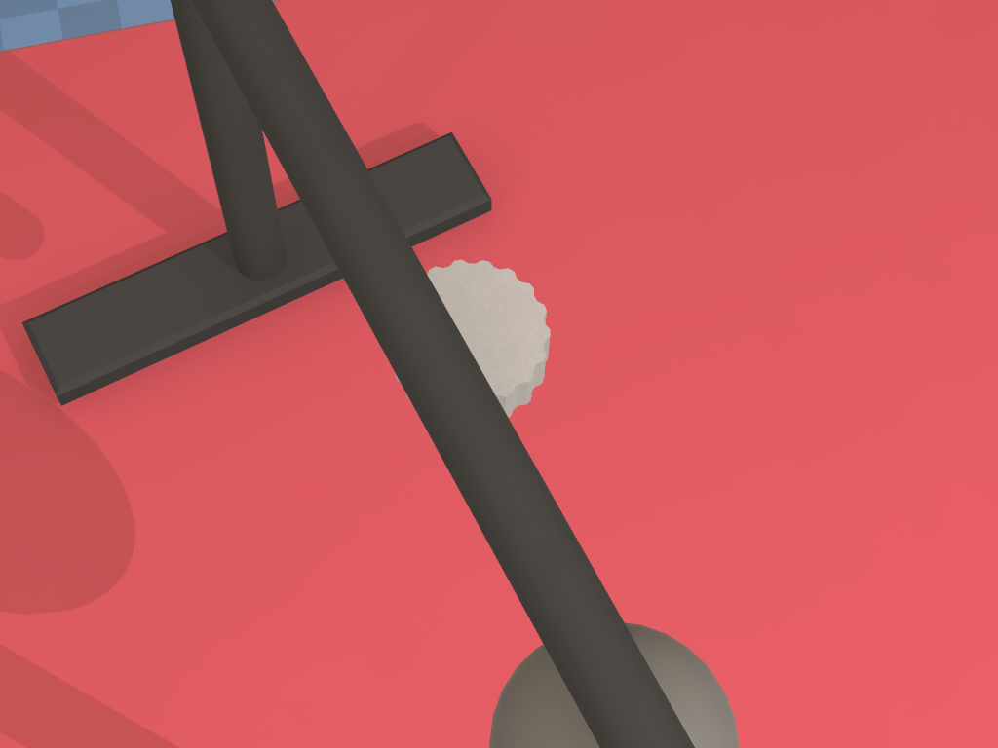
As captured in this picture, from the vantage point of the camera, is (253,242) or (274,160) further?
(274,160)

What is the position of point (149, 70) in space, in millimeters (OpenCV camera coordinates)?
(-125, -109, 687)

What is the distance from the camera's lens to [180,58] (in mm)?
689

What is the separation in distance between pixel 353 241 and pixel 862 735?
10.26 inches

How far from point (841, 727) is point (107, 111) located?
32.9cm

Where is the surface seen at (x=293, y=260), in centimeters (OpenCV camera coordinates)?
(-6.9, -3.8, 64.4)

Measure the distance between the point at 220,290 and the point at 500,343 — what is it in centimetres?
20.4

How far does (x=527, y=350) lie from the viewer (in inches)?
18.05

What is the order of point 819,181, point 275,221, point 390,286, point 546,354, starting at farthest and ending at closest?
point 819,181 > point 275,221 > point 546,354 > point 390,286

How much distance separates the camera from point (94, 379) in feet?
2.06

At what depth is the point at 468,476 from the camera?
412 millimetres

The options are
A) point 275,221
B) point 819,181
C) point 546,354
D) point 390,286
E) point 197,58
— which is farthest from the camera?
point 819,181

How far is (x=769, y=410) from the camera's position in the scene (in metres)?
0.64

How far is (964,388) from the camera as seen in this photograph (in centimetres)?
64.2

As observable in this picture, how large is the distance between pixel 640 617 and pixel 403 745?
0.09 m

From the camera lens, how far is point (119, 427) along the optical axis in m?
0.63

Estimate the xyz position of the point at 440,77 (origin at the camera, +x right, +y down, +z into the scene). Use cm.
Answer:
(-2.1, -10.6, 68.8)

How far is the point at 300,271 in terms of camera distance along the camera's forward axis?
0.64 meters

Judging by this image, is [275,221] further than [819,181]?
No

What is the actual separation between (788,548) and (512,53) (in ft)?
0.68

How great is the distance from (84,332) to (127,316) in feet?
0.05

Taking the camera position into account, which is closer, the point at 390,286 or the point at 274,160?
the point at 390,286

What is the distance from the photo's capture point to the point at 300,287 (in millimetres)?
644
